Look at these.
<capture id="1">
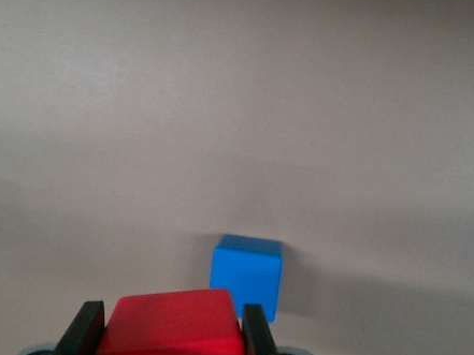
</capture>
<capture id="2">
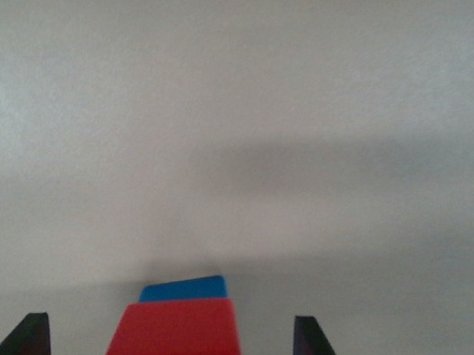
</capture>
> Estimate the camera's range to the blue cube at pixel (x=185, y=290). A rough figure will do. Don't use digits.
twenty-three centimetres
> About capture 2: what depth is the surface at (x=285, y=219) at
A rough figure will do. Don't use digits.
twenty-four centimetres
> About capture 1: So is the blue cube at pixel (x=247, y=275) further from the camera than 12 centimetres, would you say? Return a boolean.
true
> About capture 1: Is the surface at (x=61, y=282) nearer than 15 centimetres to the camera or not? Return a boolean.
false
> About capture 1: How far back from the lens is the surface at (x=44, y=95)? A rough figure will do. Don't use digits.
thirty-five centimetres
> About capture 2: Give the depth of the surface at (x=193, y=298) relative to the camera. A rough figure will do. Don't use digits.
twenty-two centimetres
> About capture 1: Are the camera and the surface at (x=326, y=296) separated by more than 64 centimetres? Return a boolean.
false
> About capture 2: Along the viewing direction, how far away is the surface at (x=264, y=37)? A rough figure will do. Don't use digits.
twenty-three centimetres
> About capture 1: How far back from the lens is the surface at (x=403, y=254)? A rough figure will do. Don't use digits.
thirty-three centimetres
